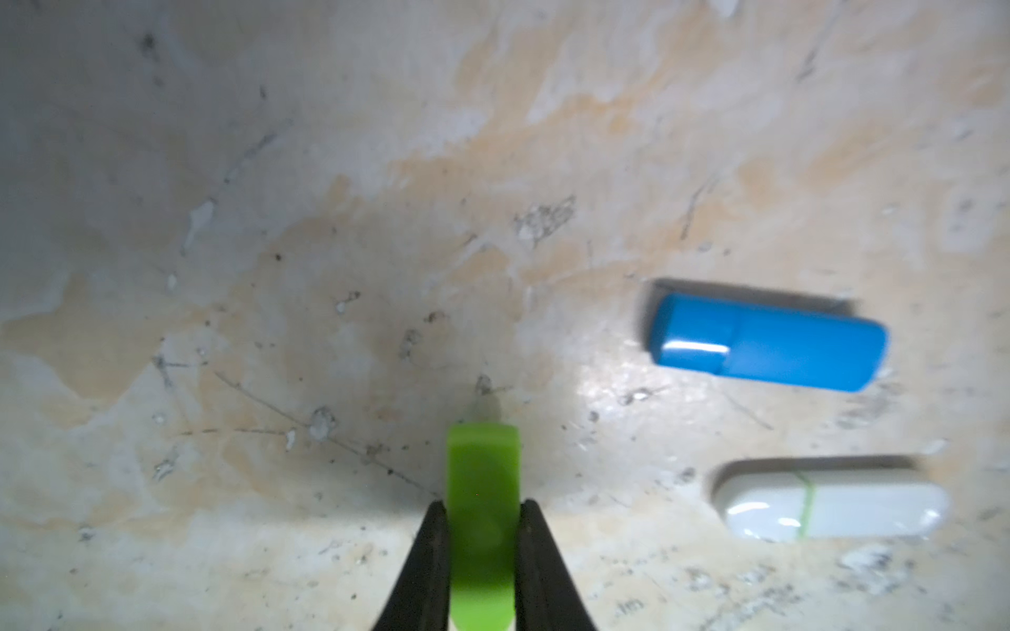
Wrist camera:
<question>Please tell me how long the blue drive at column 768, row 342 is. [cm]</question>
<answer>about 5.3 cm</answer>
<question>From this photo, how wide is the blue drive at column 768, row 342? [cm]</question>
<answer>about 1.7 cm</answer>
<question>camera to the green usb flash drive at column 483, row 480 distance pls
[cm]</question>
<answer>about 7.8 cm</answer>
